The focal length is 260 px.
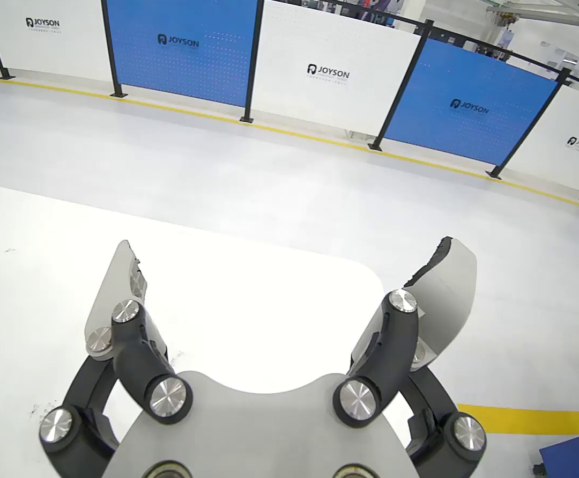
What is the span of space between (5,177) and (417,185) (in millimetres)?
3022

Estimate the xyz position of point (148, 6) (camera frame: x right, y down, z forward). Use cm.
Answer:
(-122.6, -201.0, 189.2)

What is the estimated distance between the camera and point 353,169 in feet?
7.371

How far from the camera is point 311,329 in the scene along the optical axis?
0.388 metres

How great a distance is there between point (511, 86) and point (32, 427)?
367.1 centimetres

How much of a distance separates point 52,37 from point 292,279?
11.370 feet

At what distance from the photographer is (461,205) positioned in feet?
7.246

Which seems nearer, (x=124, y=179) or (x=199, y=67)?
(x=124, y=179)

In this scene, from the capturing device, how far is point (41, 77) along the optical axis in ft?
7.575

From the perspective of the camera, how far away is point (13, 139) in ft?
5.259

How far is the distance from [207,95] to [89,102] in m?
1.100

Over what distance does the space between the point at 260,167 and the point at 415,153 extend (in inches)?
72.67

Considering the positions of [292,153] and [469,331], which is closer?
[469,331]

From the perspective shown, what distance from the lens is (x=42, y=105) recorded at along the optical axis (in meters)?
1.980

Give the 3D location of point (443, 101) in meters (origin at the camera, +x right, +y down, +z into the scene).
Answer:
(1.561, -1.401, 2.486)

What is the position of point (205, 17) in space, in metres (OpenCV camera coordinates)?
(-0.736, -1.908, 1.960)

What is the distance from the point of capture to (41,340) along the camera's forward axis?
0.982 ft

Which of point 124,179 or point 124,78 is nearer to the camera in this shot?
point 124,179

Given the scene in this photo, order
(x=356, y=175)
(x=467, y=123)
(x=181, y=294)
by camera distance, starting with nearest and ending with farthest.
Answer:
(x=181, y=294) < (x=356, y=175) < (x=467, y=123)

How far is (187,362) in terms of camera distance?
0.323 meters

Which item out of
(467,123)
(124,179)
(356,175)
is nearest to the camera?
(124,179)

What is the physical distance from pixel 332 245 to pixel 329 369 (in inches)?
48.42

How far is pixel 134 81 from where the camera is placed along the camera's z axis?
7.579 ft
